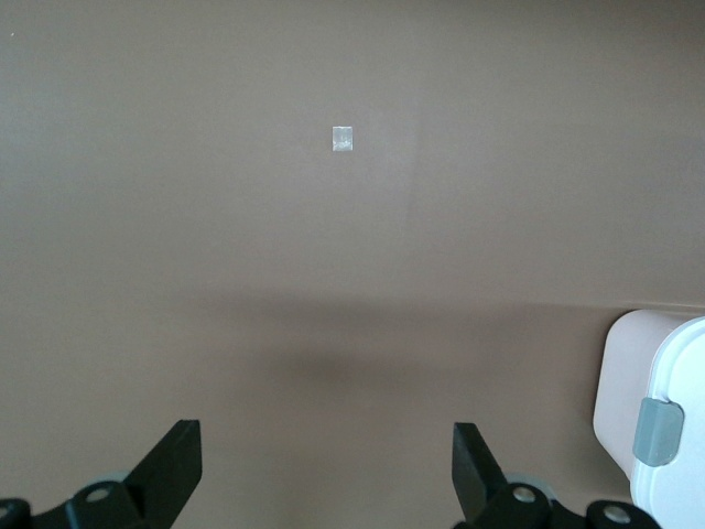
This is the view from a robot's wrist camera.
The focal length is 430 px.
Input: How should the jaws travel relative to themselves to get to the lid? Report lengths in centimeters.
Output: 31.1 to the right / 12.3 down / 23.3 forward
